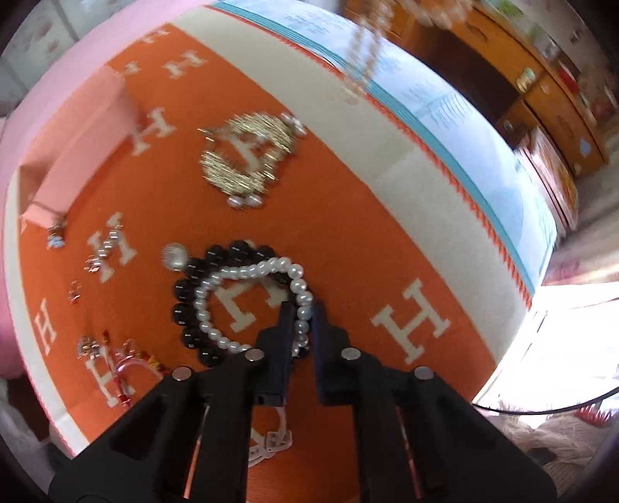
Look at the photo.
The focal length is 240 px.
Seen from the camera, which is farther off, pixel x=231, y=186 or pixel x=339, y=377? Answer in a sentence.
Pixel x=231, y=186 is further away.
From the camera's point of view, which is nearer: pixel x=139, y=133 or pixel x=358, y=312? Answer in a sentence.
Pixel x=358, y=312 sits closer.
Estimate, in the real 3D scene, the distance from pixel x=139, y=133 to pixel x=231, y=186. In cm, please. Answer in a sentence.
My estimate is 12.9cm.
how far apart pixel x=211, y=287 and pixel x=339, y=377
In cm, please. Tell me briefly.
About 10.0cm.
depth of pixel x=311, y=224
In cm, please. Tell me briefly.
Maybe 15.8cm.
